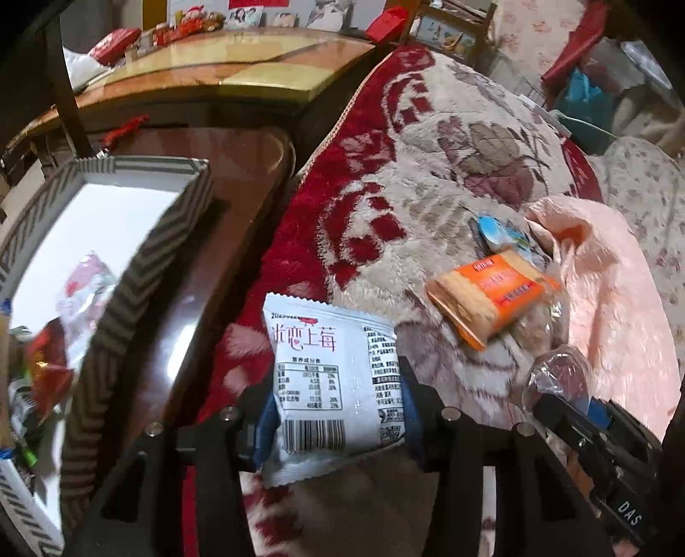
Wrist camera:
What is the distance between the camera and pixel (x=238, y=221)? 182 mm
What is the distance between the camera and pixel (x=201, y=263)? 161 mm
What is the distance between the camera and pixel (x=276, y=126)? 388 mm
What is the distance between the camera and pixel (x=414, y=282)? 194 mm
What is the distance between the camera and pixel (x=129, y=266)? 109 mm
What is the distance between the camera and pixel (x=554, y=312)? 187 mm
